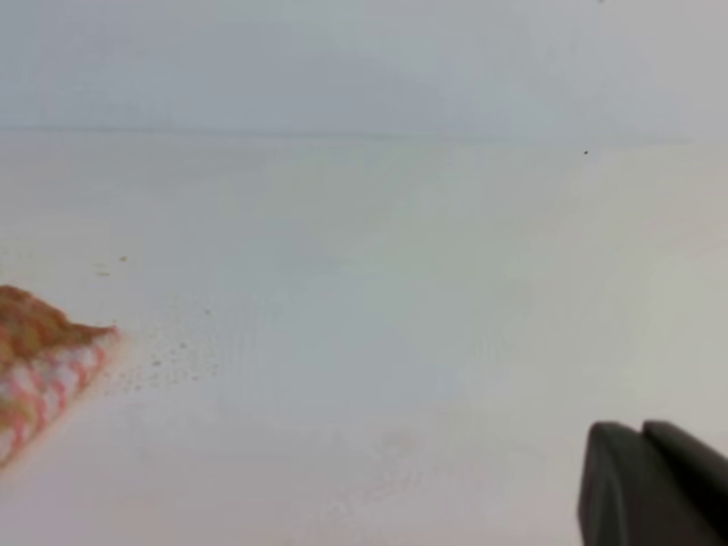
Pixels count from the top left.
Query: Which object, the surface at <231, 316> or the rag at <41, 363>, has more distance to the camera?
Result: The surface at <231, 316>.
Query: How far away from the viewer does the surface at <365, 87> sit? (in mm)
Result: 547 millimeters.
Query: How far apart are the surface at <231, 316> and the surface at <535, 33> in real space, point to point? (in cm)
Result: 32.9 centimeters.
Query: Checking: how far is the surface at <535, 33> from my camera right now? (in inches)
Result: 20.9 inches.
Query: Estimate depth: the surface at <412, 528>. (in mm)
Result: 292 millimeters.
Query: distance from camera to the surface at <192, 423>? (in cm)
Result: 32.6 centimeters.
